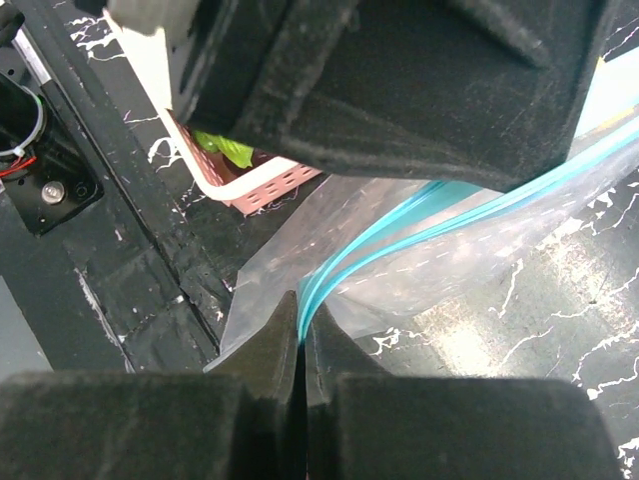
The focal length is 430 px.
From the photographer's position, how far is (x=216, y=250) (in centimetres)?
34.6

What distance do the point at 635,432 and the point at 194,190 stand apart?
0.369 m

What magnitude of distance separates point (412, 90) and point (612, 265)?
0.330 meters

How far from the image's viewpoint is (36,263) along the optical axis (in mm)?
350

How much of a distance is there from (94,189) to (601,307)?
40.6 centimetres

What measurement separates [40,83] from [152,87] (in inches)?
7.18

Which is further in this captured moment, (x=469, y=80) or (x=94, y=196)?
(x=94, y=196)

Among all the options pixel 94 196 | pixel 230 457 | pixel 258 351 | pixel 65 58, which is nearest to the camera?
pixel 230 457

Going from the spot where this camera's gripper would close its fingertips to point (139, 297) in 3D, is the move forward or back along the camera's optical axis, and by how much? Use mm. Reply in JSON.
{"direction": "forward", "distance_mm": 193}

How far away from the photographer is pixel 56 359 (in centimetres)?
33.3

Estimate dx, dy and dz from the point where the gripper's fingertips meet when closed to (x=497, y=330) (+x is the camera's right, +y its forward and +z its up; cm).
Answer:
(13.6, 16.9, -4.5)

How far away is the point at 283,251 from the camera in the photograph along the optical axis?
1.110ft

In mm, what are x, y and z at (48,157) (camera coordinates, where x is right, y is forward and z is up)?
(-232, 361, 70)

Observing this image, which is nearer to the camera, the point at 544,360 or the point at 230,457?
the point at 230,457

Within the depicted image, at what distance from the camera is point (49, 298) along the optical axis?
343 mm

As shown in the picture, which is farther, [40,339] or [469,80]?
[40,339]

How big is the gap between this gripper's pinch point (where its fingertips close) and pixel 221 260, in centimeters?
20.8

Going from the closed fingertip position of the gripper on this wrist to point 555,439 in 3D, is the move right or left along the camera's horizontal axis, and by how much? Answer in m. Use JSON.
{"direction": "right", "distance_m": 0.023}

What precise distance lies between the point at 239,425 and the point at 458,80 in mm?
58

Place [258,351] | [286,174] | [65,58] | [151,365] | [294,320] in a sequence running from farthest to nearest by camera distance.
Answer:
[65,58], [151,365], [286,174], [294,320], [258,351]

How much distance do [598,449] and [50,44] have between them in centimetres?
49.2

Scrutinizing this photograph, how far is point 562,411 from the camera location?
0.108 ft

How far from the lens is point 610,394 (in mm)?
305

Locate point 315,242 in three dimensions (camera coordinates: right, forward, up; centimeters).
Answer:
(-0.4, 33.6, -0.2)

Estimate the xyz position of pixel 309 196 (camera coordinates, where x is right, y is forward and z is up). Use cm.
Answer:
(-0.9, 34.6, 3.5)

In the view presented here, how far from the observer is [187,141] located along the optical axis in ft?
0.932

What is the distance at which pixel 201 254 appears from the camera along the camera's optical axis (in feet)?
1.137
